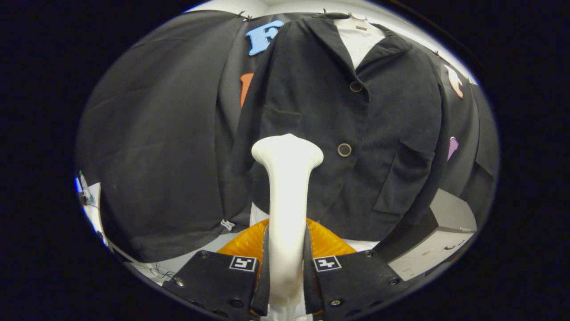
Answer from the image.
The point at (289, 107) is at a depth of 25.8 cm.
The estimated distance from the point at (289, 107) to the black button-up jacket at (338, 133) is 10.9 cm.
The z-distance from the camera to the white plastic garment steamer at (287, 196) is 12.2 cm.
In camera coordinates, the black button-up jacket at (338, 133) has a depth of 23.3 cm.
The depth of the point at (297, 224) is 10.8 cm.
As far as I can tell, the point at (244, 78) is 61.9 cm from the camera.
